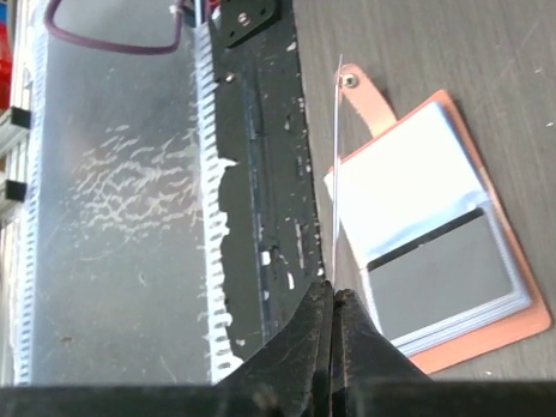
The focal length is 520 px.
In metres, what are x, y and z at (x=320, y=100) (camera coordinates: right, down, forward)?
(0.035, -0.084, 0.410)

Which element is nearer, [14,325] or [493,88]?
[493,88]

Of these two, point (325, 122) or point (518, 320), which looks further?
point (325, 122)

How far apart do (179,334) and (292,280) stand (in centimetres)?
13.7

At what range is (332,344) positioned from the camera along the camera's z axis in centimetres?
10.0

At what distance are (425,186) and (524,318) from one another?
3.77 inches

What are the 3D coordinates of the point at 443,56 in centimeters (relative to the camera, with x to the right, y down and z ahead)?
(11.0, -10.0, 33.6)

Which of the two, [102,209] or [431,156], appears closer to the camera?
[431,156]

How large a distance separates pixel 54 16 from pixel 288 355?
0.87 m

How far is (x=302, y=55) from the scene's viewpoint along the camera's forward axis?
435 millimetres

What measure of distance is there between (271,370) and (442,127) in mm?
253

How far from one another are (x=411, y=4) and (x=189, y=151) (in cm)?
24.8

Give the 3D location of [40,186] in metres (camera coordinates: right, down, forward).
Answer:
(-0.317, -0.029, 0.745)

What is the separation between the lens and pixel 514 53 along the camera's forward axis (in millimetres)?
301

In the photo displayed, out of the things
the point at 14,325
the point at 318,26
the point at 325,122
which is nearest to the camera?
the point at 325,122

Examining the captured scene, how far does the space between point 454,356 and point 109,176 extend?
0.45 meters

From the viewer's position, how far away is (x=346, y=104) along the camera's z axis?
389 mm

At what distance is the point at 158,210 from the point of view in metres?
0.53

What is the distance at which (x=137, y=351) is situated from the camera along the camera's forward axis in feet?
1.66

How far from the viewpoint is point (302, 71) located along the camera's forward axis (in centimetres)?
43.1

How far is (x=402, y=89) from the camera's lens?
35.6cm

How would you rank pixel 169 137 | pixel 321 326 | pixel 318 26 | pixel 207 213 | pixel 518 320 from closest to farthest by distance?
1. pixel 321 326
2. pixel 518 320
3. pixel 318 26
4. pixel 207 213
5. pixel 169 137

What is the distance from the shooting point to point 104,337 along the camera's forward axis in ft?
1.82
